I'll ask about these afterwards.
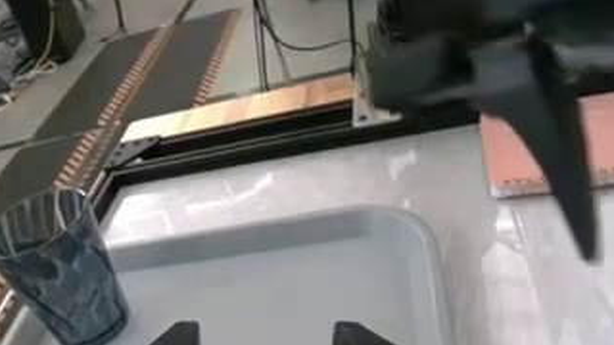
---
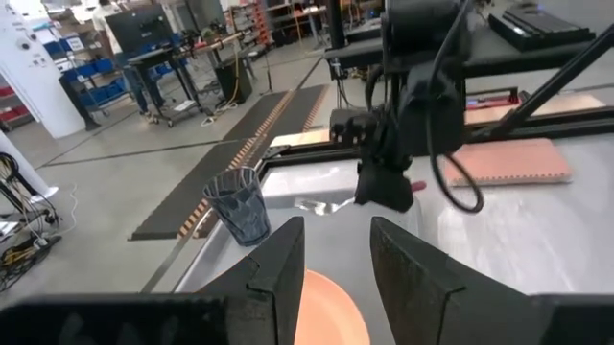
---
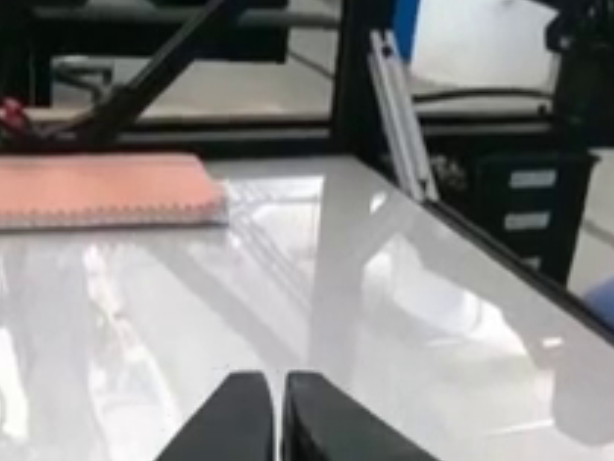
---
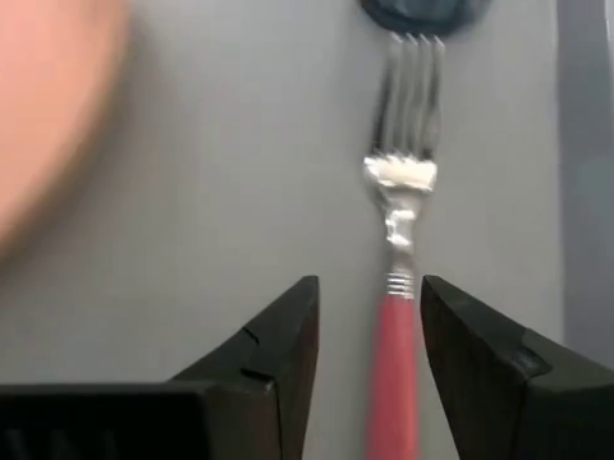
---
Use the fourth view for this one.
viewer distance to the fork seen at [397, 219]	15.7 centimeters
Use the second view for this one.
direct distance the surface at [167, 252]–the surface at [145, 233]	33.8 centimeters
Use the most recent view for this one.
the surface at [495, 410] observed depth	6.4 centimeters
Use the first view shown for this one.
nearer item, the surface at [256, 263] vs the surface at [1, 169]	the surface at [256, 263]
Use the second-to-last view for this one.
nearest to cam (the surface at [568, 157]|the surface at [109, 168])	the surface at [109, 168]
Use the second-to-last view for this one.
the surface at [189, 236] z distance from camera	60.1 centimeters
